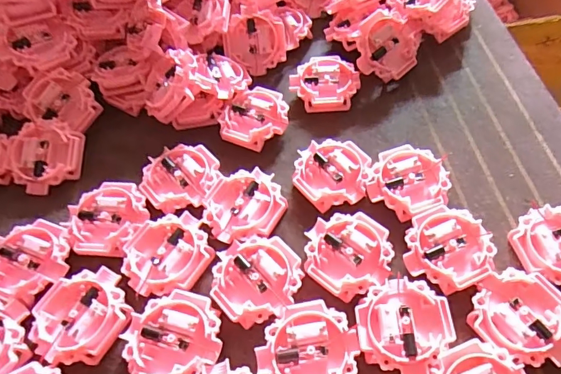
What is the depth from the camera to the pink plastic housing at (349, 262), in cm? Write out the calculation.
Edge pixels: (349, 214), (349, 302)
True span across the line of sight ≈ 5.5 cm
Span in the image = 302 − 214 = 88 px
Focal length ≈ 430 px
Depth = focal length × true span ÷ span in the image = 430 × 5.5 ÷ 88 = 26.9 cm
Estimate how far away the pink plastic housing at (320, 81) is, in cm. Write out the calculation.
Edge pixels: (288, 84), (360, 84)
True span across the line of sight ≈ 5.8 cm
Span in the image = 360 − 288 = 72 px
Depth = focal length × true span ÷ span in the image = 430 × 5.8 ÷ 72 = 34.6 cm
